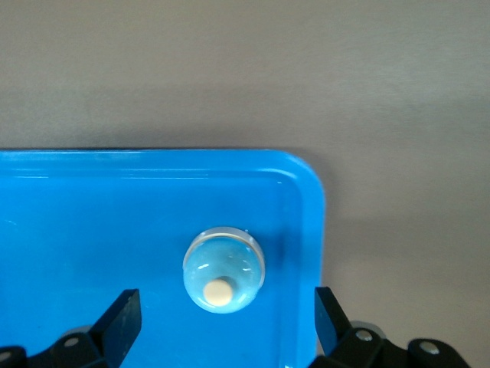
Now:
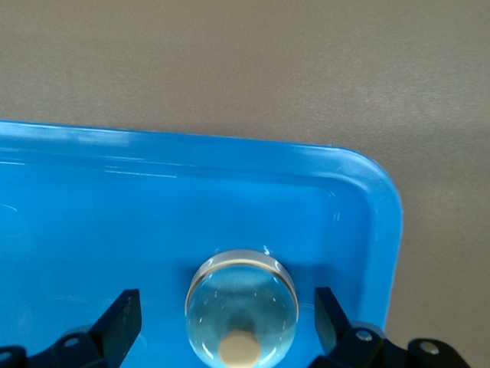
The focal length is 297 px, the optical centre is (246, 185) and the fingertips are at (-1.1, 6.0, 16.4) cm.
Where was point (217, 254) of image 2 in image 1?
[205, 230]
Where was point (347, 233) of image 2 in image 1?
[292, 209]
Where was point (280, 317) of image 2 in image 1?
[248, 271]
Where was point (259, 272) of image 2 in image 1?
[233, 241]
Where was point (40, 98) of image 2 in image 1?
[70, 130]
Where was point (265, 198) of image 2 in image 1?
[234, 188]
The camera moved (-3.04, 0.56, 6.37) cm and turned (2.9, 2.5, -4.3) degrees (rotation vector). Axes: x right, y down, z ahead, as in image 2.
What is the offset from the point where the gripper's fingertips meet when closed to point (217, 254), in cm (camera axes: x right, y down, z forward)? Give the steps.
Same point in image 1: (205, 230)
Lens distortion: small
Corrected for the turn = (205, 230) rotated by (-2.9, -2.5, 4.3) degrees = (187, 242)
Shift in x = 187 - 217 = -30 px
Pixels from centre = 187 - 246 = -59 px
Depth = (focal length * move right - pixels from centre * move ahead) / shift = (297 * (-3.04) - (-59) * 6.37) / (-30) = (-902.88 - (-375.83)) / (-30) = -527.05 / (-30) = 17.6 cm
Right of the camera = (x - centre x) * depth / focal length = (217 - 246) * 17.6 / 297 = -1.7 cm
Down from the camera = (y - centre y) * depth / focal length = (254 - 185) * 17.6 / 297 = 4.1 cm
Offset = (right, down, depth) - fingertips = (-1.7, 4.1, 17.6) - (-1.1, 6.0, 16.4) = (-0.6, -1.9, 1.2) cm
Would closing now pinch that exact spot? maybe
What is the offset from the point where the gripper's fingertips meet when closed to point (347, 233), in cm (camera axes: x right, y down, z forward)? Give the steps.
Same point in image 1: (292, 209)
Lens distortion: small
Corrected for the turn = (292, 209) rotated by (-2.9, -2.5, 4.3) degrees = (277, 227)
Shift in x = 277 - 347 = -70 px
Pixels from centre = 277 - 246 = 31 px
Depth = (focal length * move right - pixels from centre * move ahead) / shift = (297 * (-3.04) - 31 * 6.37) / (-70) = (-902.88 - 197.47) / (-70) = -1100.35 / (-70) = 15.7 cm
Right of the camera = (x - centre x) * depth / focal length = (347 - 246) * 15.7 / 297 = 5.3 cm
Down from the camera = (y - centre y) * depth / focal length = (233 - 185) * 15.7 / 297 = 2.5 cm
Offset = (right, down, depth) - fingertips = (5.3, 2.5, 15.7) - (-1.1, 6.0, 16.4) = (6.4, -3.5, -0.7) cm
Would closing now pinch that exact spot? no
